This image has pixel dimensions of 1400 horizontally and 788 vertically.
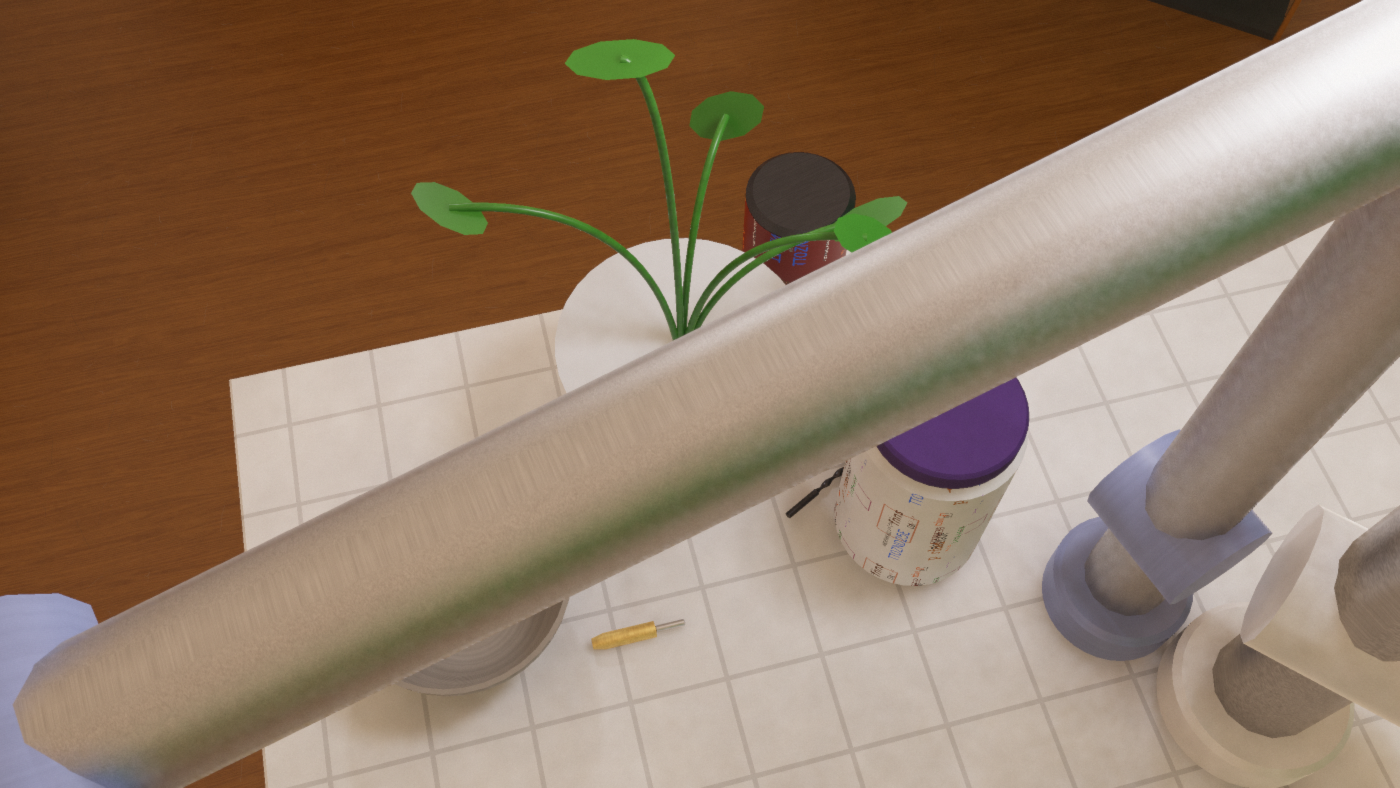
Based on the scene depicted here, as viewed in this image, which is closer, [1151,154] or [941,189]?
[1151,154]

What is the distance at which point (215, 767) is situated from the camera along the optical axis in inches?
12.35

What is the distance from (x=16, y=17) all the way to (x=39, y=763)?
2242mm

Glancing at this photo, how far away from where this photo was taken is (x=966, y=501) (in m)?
0.64

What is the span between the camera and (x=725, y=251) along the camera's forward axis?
0.72m

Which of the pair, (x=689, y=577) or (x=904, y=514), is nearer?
(x=904, y=514)

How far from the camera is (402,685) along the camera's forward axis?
26.47 inches

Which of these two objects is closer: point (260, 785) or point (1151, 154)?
point (1151, 154)

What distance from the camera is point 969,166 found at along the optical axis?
2.01m

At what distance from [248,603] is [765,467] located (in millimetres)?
129

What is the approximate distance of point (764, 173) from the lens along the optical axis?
752mm

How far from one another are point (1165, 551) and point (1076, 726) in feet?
0.49

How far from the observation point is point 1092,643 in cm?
71.9

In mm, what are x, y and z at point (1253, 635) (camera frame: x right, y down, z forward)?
(261, 114, 590)

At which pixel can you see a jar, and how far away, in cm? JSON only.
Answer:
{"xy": [932, 488], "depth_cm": 63.9}

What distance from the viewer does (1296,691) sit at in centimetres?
62.1

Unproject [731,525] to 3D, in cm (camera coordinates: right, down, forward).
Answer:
(1.9, 8.1, 77.4)

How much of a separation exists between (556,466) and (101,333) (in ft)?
5.81
